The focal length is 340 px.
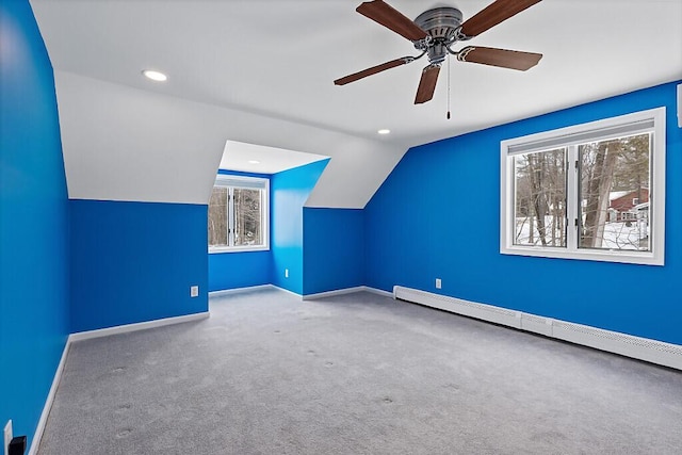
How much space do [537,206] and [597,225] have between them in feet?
1.95

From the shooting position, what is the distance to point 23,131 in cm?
162

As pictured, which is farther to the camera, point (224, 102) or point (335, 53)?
point (224, 102)

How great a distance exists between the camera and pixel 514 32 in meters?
2.00

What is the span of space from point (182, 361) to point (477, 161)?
3.79 metres

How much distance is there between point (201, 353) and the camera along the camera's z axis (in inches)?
119

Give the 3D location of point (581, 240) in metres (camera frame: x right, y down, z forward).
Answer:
(2.38, 0.13, 3.32)

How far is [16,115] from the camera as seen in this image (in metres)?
1.49

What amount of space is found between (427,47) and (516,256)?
2.70m

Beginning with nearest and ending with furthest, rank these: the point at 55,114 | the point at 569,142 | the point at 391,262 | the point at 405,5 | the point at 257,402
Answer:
the point at 405,5
the point at 257,402
the point at 55,114
the point at 569,142
the point at 391,262

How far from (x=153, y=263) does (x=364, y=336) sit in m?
2.51

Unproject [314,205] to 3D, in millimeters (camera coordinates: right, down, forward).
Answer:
(-405, -347, 5203)

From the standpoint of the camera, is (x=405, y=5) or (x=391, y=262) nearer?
(x=405, y=5)

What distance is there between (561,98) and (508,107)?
1.40ft

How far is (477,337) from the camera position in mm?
3455

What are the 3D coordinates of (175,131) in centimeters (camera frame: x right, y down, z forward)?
(-163, -95, 331)

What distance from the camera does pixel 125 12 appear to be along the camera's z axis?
178 centimetres

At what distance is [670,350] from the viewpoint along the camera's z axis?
267cm

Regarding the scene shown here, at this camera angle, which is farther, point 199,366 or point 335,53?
point 199,366

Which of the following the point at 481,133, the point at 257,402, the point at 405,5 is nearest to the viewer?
the point at 405,5

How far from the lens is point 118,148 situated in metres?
3.22

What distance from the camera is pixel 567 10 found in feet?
5.84

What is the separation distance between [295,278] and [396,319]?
186 cm
